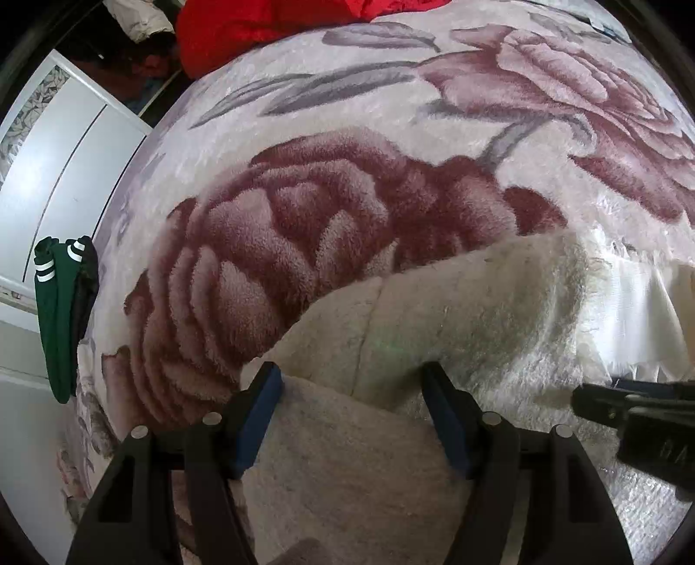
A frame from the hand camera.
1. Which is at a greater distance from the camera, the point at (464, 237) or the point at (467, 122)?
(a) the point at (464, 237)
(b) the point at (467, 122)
b
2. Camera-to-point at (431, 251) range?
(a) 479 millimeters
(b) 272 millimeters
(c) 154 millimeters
c
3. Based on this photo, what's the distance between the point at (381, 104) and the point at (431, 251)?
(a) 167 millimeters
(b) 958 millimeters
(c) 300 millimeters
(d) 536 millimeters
a
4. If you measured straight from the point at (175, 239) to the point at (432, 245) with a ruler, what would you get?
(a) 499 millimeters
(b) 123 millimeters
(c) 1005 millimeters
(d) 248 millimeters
d
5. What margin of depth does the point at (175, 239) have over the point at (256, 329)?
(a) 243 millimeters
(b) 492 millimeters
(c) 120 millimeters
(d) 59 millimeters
d
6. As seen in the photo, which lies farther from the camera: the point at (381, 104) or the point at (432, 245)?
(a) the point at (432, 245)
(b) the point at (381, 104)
b
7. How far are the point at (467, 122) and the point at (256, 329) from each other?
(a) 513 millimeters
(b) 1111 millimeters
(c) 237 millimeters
c
